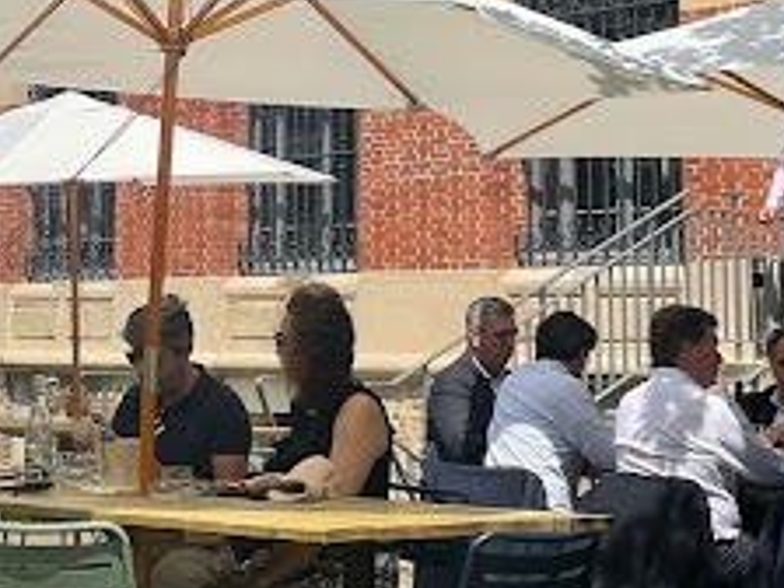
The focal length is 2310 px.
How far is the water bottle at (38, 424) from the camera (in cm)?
765.2
